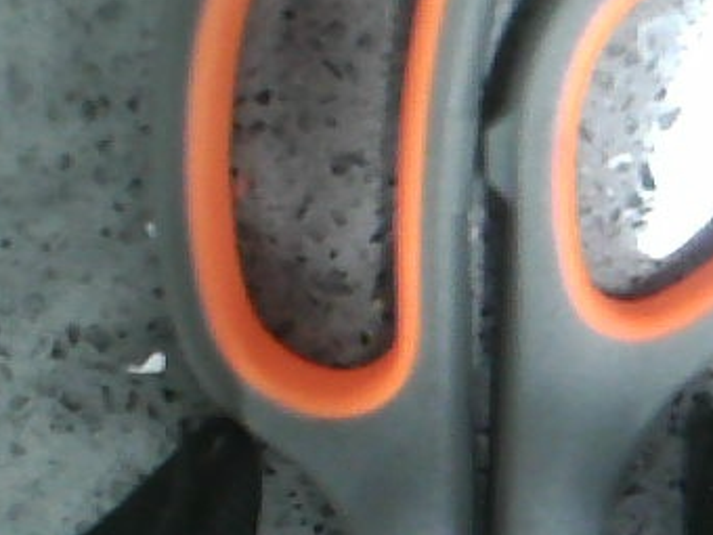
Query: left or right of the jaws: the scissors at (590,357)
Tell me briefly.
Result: Horizontally, the scissors at (590,357) is offset from the gripper to the right.
